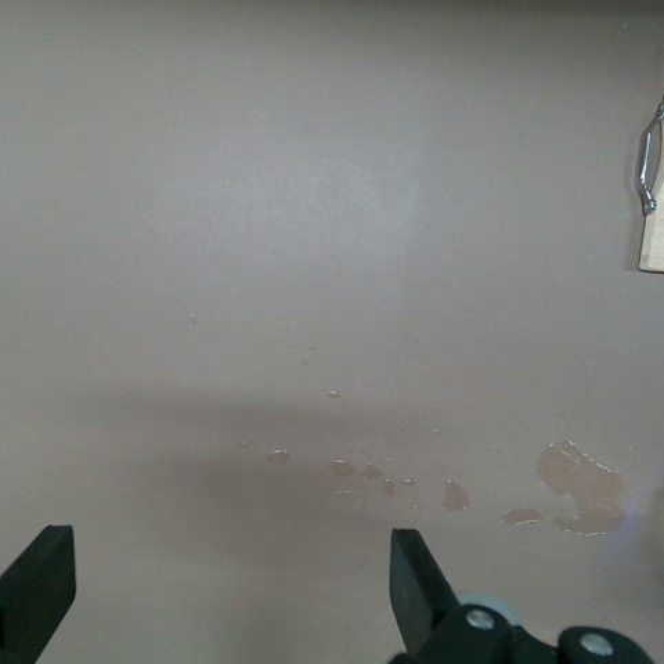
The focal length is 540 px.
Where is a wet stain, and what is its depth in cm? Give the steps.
Pixel: (566, 471)
Edges: (566, 441), (599, 533)
Apparent span = √((599 - 566)² + (533 - 441)²) = 98 px
Actual span ≈ 11.6 cm
Depth = focal length × actual span / apparent span = 540 × 11.6 / 98 = 63.9 cm
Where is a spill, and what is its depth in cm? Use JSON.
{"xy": [455, 498], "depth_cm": 61.3}
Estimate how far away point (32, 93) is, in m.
0.587
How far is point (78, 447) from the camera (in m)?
0.625
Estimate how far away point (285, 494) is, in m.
0.620
